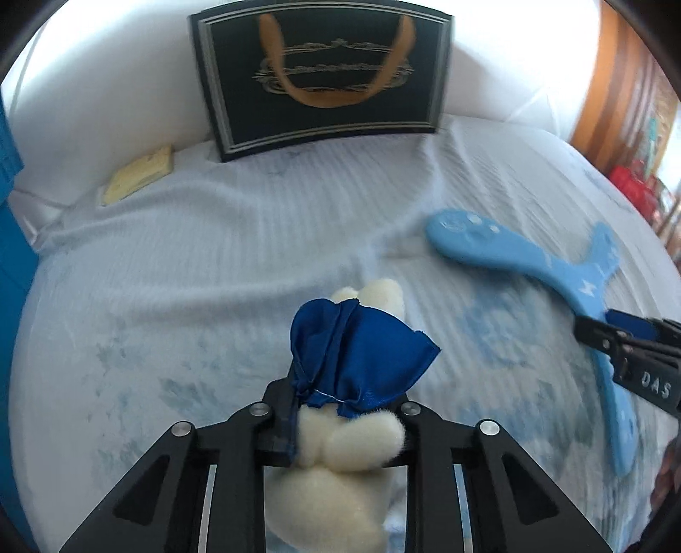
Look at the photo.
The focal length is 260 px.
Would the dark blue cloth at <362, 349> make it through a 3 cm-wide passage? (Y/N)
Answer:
N
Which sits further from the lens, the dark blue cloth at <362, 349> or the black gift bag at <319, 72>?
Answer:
the black gift bag
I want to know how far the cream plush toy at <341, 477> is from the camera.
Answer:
6.8 cm
